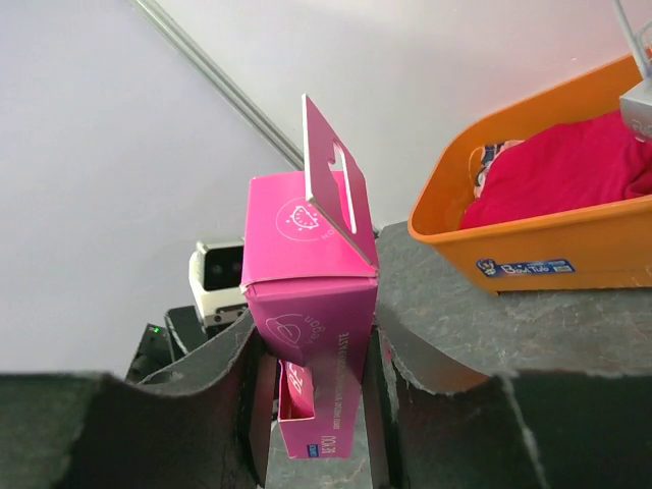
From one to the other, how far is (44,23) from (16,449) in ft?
3.280

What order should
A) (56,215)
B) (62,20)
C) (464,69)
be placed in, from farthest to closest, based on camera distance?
1. (62,20)
2. (56,215)
3. (464,69)

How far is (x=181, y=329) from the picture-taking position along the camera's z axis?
0.925ft

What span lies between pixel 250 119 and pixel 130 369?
72.3 cm

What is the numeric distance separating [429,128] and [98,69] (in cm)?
67.2

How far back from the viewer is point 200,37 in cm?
86.0

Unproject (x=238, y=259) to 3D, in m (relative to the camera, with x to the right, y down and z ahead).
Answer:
(-0.073, 0.012, 0.344)

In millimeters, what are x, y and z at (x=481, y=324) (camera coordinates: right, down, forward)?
(239, 120, 602)

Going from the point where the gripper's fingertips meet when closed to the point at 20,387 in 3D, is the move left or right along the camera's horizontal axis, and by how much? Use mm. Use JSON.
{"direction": "left", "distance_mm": 24}

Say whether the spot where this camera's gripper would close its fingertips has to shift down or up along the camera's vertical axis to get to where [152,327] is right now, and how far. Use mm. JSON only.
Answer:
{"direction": "down", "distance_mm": 56}

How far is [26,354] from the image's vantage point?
66.8 centimetres

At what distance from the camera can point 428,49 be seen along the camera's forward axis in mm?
629

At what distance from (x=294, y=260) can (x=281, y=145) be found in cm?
91.6

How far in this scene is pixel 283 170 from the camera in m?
0.994

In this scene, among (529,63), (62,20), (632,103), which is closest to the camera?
(632,103)

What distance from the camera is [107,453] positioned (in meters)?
0.034

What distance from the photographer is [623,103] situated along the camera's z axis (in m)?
0.265

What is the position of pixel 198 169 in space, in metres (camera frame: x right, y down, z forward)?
(-0.277, -0.167, 0.875)

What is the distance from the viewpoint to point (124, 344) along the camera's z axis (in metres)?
0.750

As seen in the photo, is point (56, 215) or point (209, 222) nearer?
point (56, 215)

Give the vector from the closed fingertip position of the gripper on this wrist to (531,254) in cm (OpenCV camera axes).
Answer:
(25.0, -1.0, 32.5)

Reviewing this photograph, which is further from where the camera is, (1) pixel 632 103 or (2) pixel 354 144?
(2) pixel 354 144

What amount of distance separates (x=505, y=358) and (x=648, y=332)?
0.529ft

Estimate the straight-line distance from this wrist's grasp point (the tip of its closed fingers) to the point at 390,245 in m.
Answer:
0.830

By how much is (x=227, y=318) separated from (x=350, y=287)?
0.255 m

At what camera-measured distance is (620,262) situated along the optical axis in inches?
16.53

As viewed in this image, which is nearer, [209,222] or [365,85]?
[365,85]
